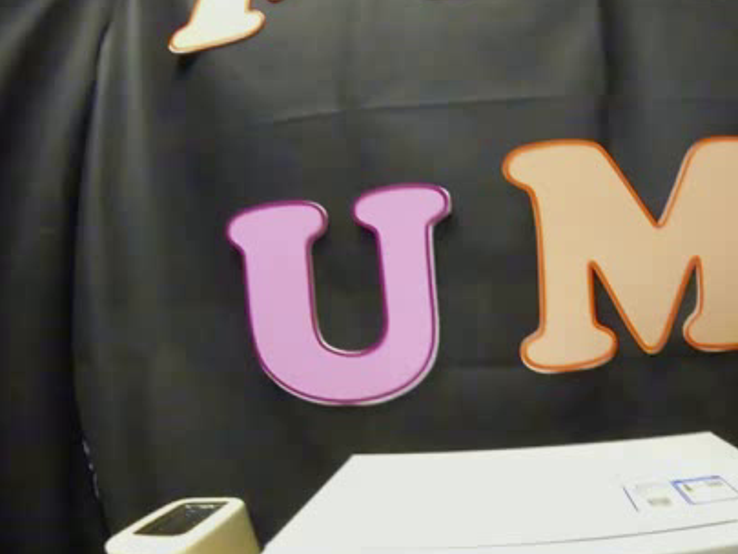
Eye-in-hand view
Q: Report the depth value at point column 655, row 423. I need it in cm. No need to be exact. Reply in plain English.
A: Roughly 66 centimetres from the viewpoint.
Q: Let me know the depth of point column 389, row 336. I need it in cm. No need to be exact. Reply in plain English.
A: Its depth is about 75 centimetres.
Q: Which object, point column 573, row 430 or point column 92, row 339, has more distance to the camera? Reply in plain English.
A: That's point column 92, row 339.
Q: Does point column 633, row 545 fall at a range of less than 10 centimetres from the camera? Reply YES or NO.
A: NO
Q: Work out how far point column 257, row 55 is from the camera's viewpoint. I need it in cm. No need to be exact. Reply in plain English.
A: 84 centimetres.
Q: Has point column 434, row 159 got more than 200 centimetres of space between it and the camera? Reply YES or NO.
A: NO
